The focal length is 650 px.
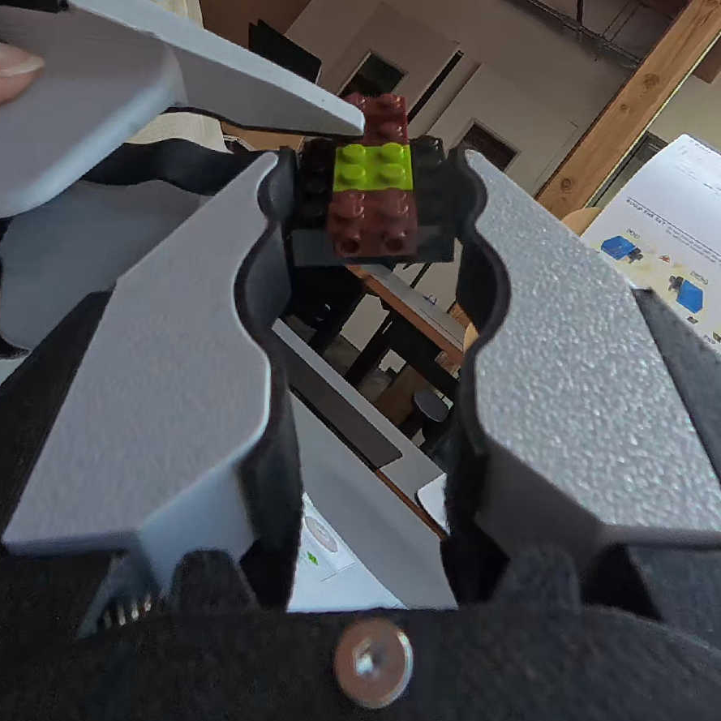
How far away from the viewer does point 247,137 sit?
75.72 inches

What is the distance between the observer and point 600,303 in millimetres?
90

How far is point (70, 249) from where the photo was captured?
0.146 metres

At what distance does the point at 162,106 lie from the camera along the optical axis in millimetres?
124

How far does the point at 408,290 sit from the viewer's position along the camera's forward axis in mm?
2308

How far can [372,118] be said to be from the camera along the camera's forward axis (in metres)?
0.139

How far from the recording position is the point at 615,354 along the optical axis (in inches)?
3.29
